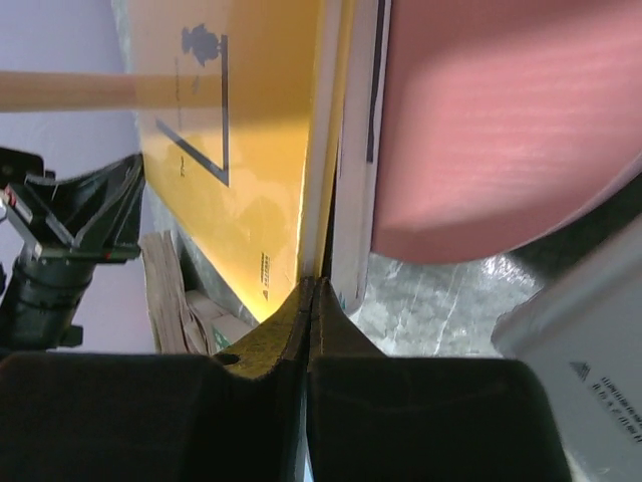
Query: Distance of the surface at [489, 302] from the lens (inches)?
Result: 6.0 in.
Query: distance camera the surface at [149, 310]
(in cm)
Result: 44.1 cm.
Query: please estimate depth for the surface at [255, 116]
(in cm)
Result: 15.0 cm.
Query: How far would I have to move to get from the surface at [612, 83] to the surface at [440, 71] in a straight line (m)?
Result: 0.046 m.
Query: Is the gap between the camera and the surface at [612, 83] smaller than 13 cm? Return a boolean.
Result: True
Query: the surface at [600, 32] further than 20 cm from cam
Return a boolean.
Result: False
